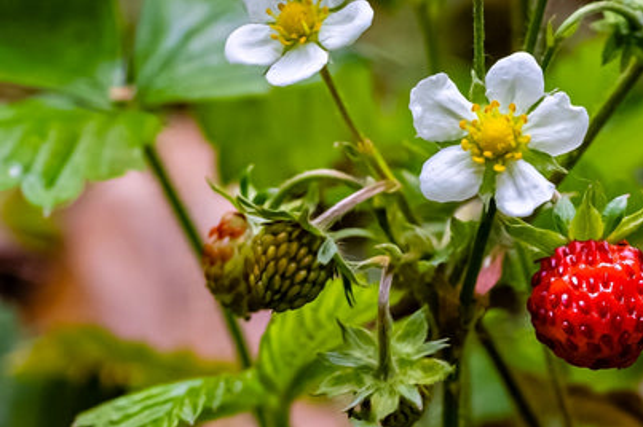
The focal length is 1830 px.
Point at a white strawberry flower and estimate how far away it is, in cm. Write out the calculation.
Position in the image: (495, 136)
Endpoints: (425, 163), (587, 115)
Size in the image = √((587 − 425)² + (163 − 115)²) = 169 px
Actual size ≈ 1.6 cm
Distance from the camera = focal length × actual size ÷ size in the image = 1830 × 1.6 ÷ 169 = 17.3 cm
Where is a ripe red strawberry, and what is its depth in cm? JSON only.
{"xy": [595, 303], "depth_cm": 16.3}
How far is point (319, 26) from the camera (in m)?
0.177
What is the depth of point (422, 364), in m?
0.172
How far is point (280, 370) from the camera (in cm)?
19.7
